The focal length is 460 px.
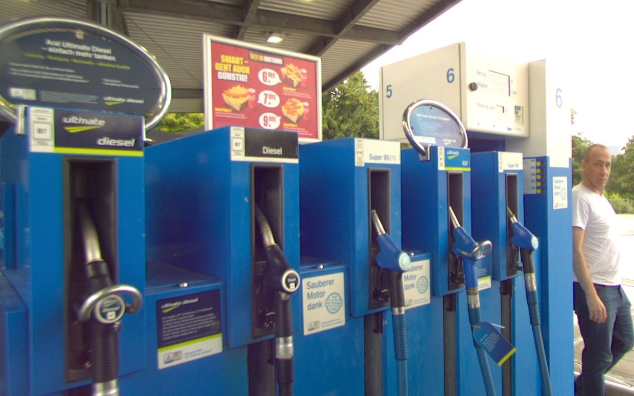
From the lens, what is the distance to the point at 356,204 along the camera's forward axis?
197 cm

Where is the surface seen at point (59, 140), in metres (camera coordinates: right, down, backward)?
(-0.89, -0.19, -1.69)

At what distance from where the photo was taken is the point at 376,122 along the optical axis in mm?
1555

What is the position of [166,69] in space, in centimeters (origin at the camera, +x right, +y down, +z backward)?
(-34, -28, -107)

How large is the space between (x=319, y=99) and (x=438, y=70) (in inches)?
24.6

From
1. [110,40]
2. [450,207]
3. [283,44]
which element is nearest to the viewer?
[110,40]

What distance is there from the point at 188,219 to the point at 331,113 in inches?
44.9

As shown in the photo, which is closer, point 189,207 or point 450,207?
point 450,207

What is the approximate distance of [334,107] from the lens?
1.67 meters

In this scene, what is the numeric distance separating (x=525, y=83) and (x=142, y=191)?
5.46ft

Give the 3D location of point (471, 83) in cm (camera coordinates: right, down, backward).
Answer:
(61, -43, -176)

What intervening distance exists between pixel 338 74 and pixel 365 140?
0.23 metres

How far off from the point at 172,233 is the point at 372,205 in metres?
1.04

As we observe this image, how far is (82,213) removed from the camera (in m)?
1.44

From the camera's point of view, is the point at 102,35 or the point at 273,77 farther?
the point at 273,77

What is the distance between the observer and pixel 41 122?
217cm

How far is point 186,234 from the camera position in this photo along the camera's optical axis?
2.45 metres

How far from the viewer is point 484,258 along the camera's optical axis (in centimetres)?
1059

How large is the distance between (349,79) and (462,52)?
0.52 meters

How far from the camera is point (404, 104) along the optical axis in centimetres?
202

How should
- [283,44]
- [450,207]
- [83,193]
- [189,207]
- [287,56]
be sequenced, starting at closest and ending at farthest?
[283,44] < [83,193] < [287,56] < [450,207] < [189,207]

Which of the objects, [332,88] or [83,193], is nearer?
[83,193]

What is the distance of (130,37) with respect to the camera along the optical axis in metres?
1.06
